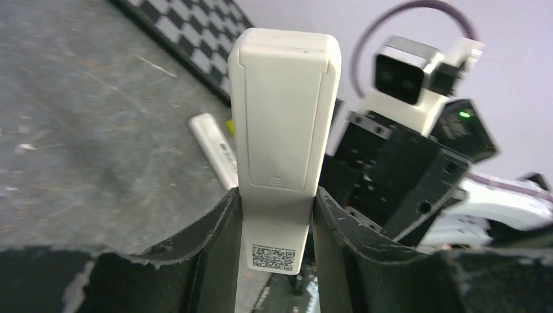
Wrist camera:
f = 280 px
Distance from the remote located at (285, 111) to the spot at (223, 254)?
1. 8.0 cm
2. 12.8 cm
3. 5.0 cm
3. 5.0 cm
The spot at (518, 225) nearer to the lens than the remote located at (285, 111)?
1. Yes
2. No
2. No
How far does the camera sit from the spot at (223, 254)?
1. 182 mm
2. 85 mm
2. 85 mm
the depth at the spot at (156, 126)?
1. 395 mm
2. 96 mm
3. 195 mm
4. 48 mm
1. 395 mm
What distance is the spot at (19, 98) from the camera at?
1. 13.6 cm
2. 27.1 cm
2. 27.1 cm
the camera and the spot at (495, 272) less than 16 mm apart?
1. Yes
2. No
2. No
